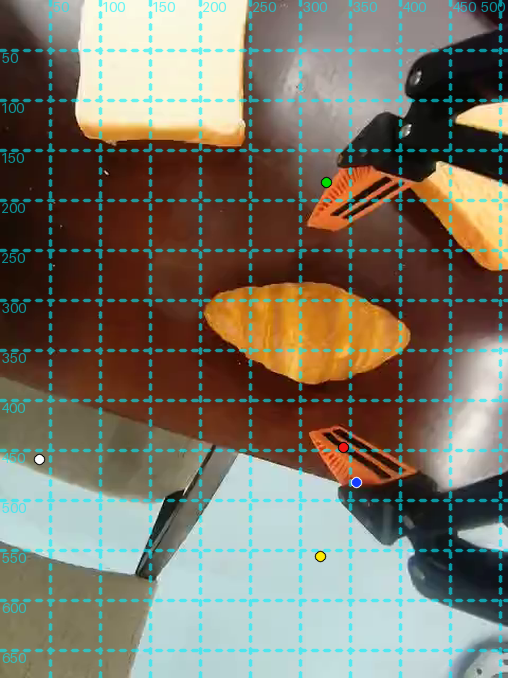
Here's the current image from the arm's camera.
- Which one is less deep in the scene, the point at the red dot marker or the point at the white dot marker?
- the point at the red dot marker
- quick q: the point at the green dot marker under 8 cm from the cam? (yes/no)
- no
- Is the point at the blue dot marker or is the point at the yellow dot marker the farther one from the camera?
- the point at the yellow dot marker
